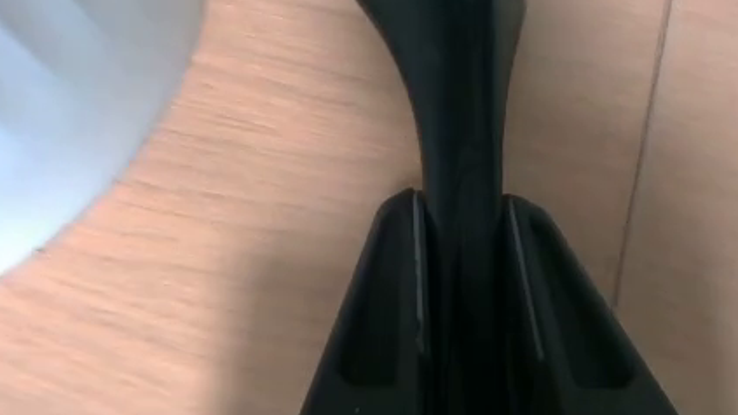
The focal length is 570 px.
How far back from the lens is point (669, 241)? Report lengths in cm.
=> 12.7 centimeters
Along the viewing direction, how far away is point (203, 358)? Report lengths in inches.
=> 5.1 inches
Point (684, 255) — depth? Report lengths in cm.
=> 12.5 centimeters
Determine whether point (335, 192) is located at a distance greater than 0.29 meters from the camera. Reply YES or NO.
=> NO
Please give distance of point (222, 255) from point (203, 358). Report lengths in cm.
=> 2.3 centimeters
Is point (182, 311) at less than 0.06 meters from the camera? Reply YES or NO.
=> NO
